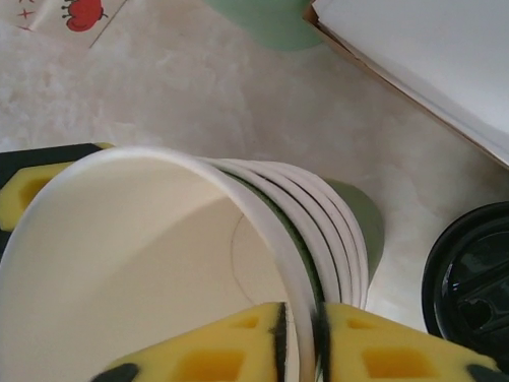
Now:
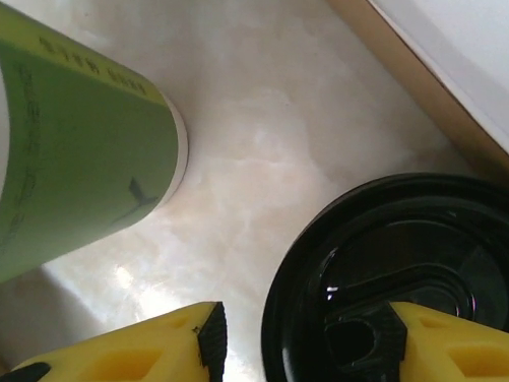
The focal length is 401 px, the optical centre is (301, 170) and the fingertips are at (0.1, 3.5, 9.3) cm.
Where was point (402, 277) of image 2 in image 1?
[499, 269]
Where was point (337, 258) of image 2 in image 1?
[455, 265]
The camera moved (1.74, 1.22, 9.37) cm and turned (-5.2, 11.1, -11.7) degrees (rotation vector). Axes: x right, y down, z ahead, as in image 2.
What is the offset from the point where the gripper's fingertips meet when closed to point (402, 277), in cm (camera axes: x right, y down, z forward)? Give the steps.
Same point in image 1: (499, 269)
Lens distortion: small
Without the rotation = (499, 269) rotated by (5.2, -11.1, 11.7) degrees = (389, 253)
Shift in y = 253 - 277 = -24 px
Pixels from centre = 253 - 170 = 83 px
Depth = (focal length * move down - pixels from centre * move ahead) / shift = (401 * 1.22 - 83 * 9.37) / (-24) = (489.22 - 777.71) / (-24) = -288.49 / (-24) = 12.0 cm
Right of the camera = (x - centre x) * depth / focal length = (402 - 301) * 12.0 / 401 = 3.0 cm
Down from the camera = (y - centre y) * depth / focal length = (277 - 170) * 12.0 / 401 = 3.2 cm
Offset = (right, down, depth) - fingertips = (3.0, 3.2, 12.0) - (0.1, 3.5, 9.3) = (2.9, -0.3, 2.7) cm
Would closing now pinch that exact spot? no
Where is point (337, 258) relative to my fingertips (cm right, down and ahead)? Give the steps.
Same point in image 1: (455, 265)
Lens distortion: small, but there's too little parallax to triangulate reliably
Estimated depth ~ 11.7 cm
Right of the camera = (x - centre x) * depth / focal length = (337 - 301) * 11.7 / 401 = 1.1 cm
Down from the camera = (y - centre y) * depth / focal length = (258 - 170) * 11.7 / 401 = 2.6 cm
Offset = (right, down, depth) - fingertips = (1.1, 2.6, 11.7) - (0.1, 3.5, 9.3) = (1.0, -0.9, 2.4) cm
Would closing now pinch that exact spot? no
